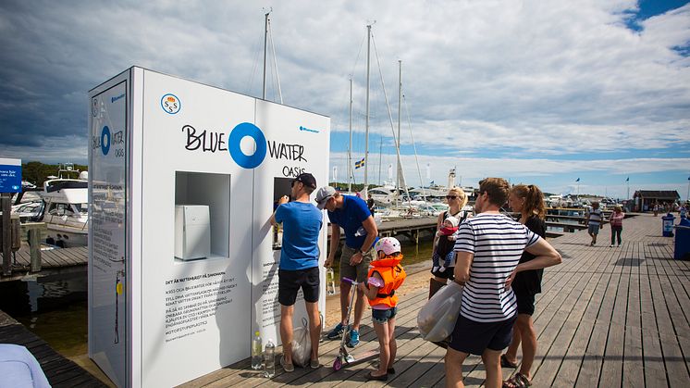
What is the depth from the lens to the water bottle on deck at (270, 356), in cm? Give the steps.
Edge pixels: (270, 339), (270, 378)
Real size across the line of sight ~ 35.7 cm
Apparent size = 378 - 339 = 39 px
Focal length ~ 350 px
Distance = focal length * real size / apparent size = 350 * 35.7 / 39 = 320.4 cm
